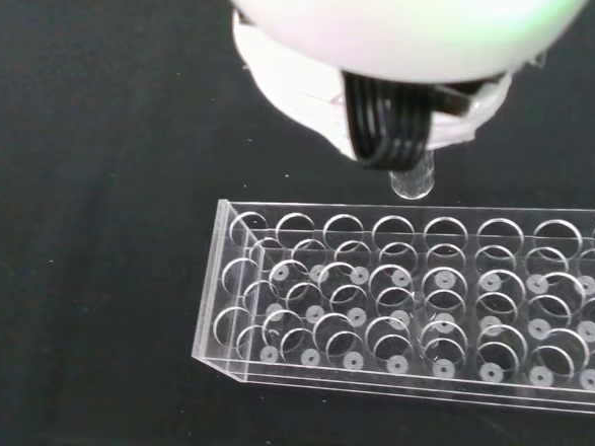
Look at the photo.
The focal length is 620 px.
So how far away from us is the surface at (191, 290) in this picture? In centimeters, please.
37.3 centimeters
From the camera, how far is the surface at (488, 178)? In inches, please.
14.3 inches
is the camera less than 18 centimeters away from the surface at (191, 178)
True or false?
false
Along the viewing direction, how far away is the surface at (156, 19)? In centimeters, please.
46.1 centimeters
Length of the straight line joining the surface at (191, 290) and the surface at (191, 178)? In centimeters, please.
7.6 centimeters
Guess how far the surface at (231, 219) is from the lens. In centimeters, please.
30.8 centimeters
